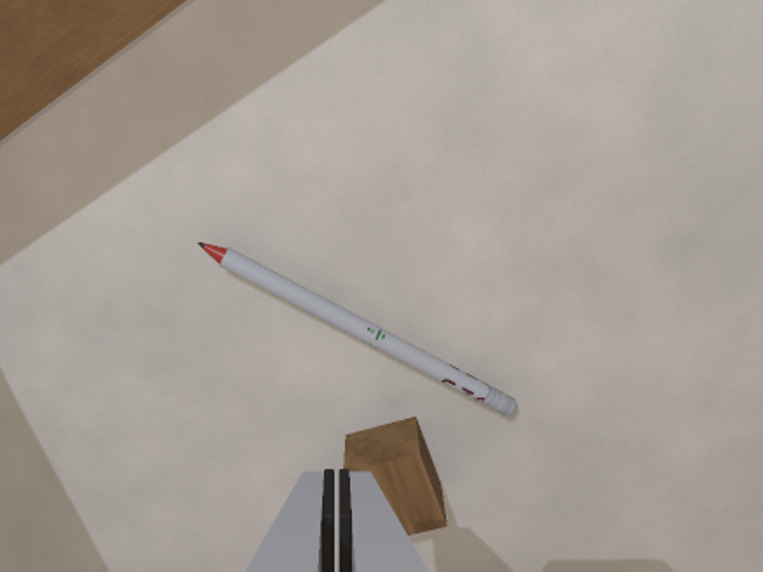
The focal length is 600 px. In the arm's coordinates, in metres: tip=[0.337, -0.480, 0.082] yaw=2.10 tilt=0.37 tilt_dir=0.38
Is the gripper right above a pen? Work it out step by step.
Pen: pixel (361, 328)
Where the gripper would land: (352, 298)
Error right in the image ~ 0.004 m
Error up in the image ~ -0.009 m
Image right, in the arm's axes = (cos(yaw), sin(yaw)) = (cos(2.10), sin(2.10)) = (-0.505, 0.863)
Image up, in the arm's axes = (-sin(yaw), cos(yaw)) = (-0.863, -0.505)
Move = error right * image right + error up * image up = 0.004 * (-0.505, 0.863) + (-0.009) * (-0.863, -0.505) = (0.006, 0.008) m
Target = tip + move = (0.337, -0.480) + (0.006, 0.008) = (0.343, -0.472) m
Length of the move = sqrt(0.006**2 + 0.008**2) = 0.010 m
Lined up (within 0.02 m)? 0.010 < 0.02, so yes
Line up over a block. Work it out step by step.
Block: pixel (401, 471)
Where the gripper would land: (352, 298)
Error right in the image ~ 0.019 m
Error up in the image ~ -0.060 m
Image right, in the arm's axes = (cos(yaw), sin(yaw)) = (cos(2.10), sin(2.10)) = (-0.505, 0.863)
Image up, in the arm's axes = (-sin(yaw), cos(yaw)) = (-0.863, -0.505)
Move = error right * image right + error up * image up = 0.019 * (-0.505, 0.863) + (-0.060) * (-0.863, -0.505) = (0.042, 0.047) m
Target = tip + move = (0.337, -0.480) + (0.042, 0.047) = (0.379, -0.433) m
Length of the move = sqrt(0.042**2 + 0.047**2) = 0.063 m
Lined up already (within 0.02 m)? 0.063 >= 0.02, so no
